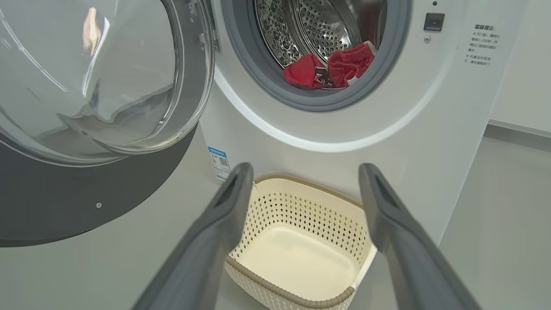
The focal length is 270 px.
Of the small blue label at (217, 160) and the clothes at (325, 71), nearest the camera position is the clothes.
The camera depth at pixel (429, 199) is 41.9 cm.
From the viewpoint of this photo, pixel (120, 258) is 59.5 cm away.
Comparing how far pixel (399, 17) and pixel (348, 243) are from the camera, the nearer is pixel (399, 17).
Comparing how far pixel (519, 22) and pixel (374, 4) are from the camera, the farther is pixel (374, 4).
The distance from pixel (429, 199) to the small blue label at (217, 160) is 47.4 cm.
